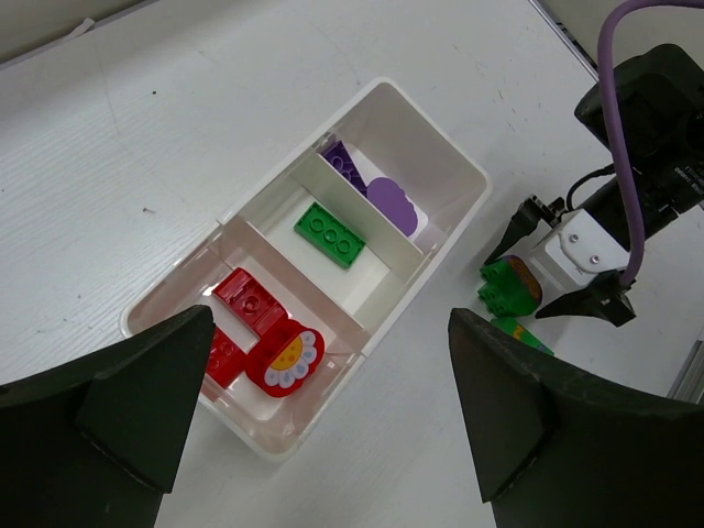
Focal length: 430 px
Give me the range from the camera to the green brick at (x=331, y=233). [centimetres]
The green brick at (x=331, y=233) sits about 41.0 cm away.
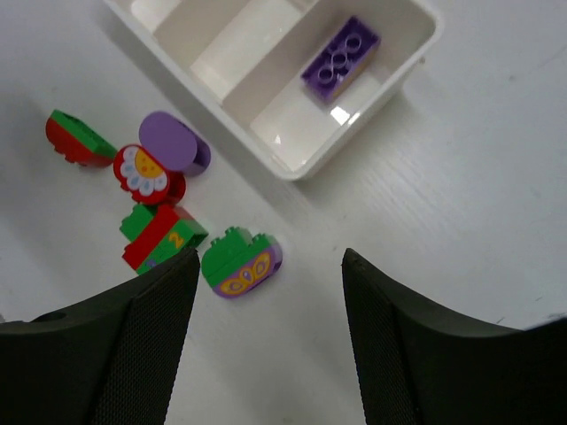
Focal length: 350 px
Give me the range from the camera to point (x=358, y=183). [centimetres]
Point (x=358, y=183) sits about 30.4 cm away.
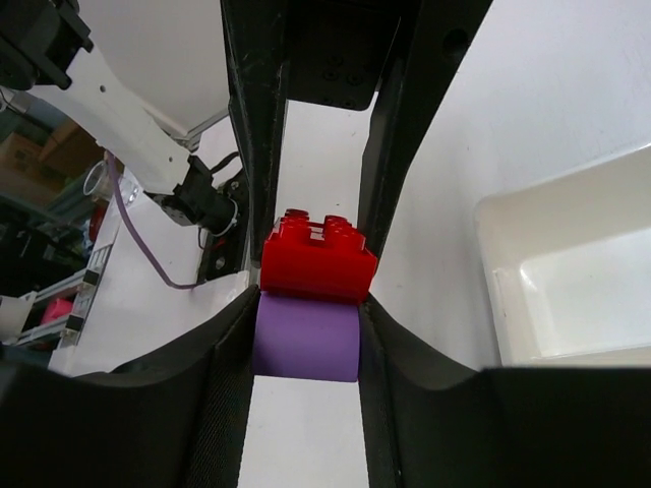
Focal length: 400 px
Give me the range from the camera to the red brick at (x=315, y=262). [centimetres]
The red brick at (x=315, y=262) sits about 11.1 cm away.
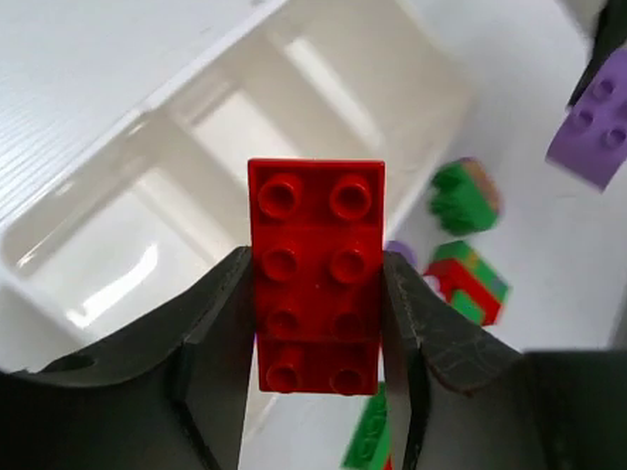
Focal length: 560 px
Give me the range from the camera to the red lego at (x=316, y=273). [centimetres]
The red lego at (x=316, y=273) sits about 13.5 cm away.
